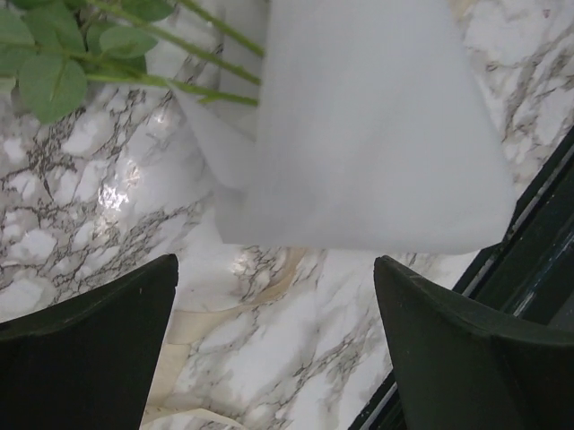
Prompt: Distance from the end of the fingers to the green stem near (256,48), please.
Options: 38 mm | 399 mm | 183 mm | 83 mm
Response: 183 mm

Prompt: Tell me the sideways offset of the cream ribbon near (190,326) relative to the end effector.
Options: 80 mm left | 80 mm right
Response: 80 mm left

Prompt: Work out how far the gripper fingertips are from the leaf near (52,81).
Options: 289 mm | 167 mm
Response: 167 mm

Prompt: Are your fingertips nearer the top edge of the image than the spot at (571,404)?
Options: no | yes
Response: yes

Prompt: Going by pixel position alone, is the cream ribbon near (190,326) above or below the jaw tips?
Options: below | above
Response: below

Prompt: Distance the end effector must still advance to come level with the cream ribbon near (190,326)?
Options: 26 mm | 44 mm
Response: 44 mm

